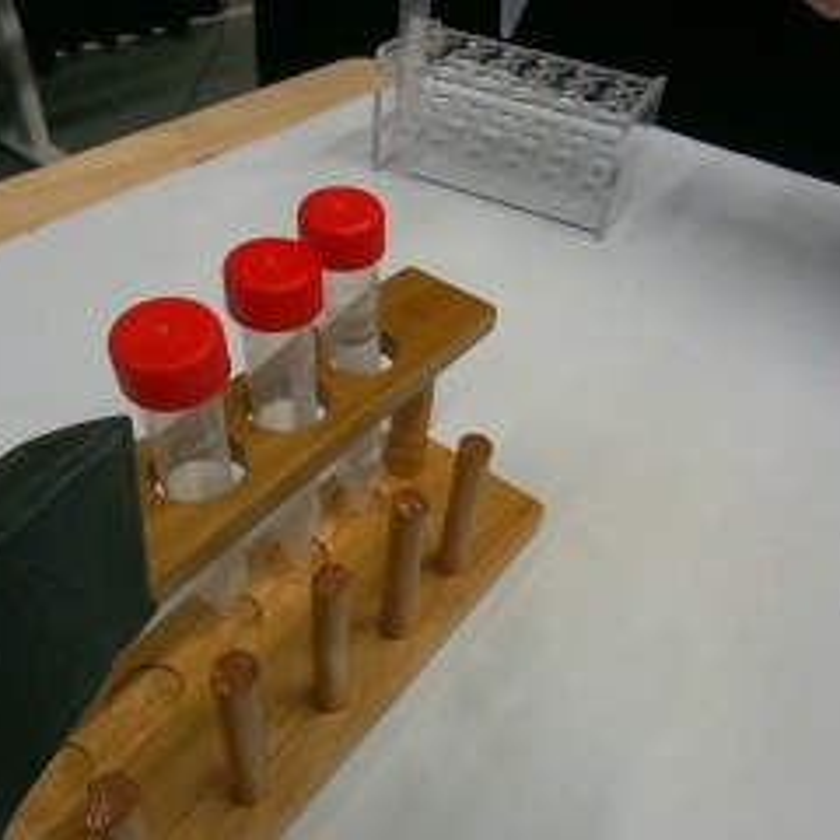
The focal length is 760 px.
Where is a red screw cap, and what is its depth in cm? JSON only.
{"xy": [169, 348], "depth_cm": 13.7}
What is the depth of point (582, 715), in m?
0.23
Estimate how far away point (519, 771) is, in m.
0.22
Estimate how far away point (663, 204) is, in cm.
48.9
